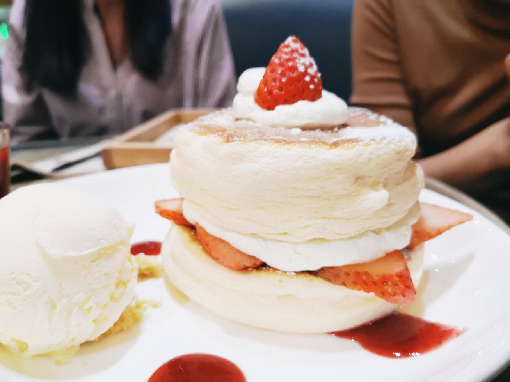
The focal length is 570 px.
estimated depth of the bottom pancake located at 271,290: 228 mm
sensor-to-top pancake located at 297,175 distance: 216 mm
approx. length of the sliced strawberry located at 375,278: 37 mm
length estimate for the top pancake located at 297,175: 97 mm
